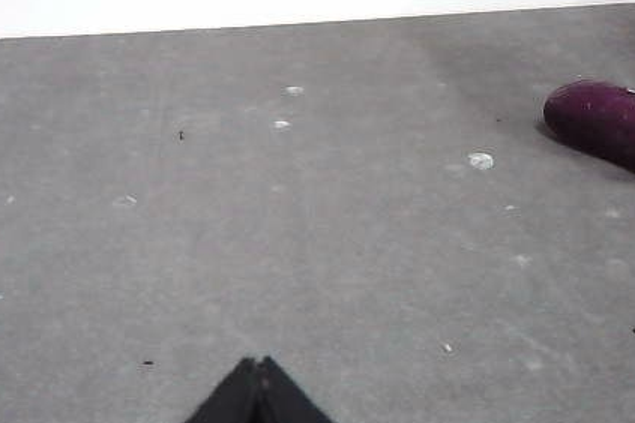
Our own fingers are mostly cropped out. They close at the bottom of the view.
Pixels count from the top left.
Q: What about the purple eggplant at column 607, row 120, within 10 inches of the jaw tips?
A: No.
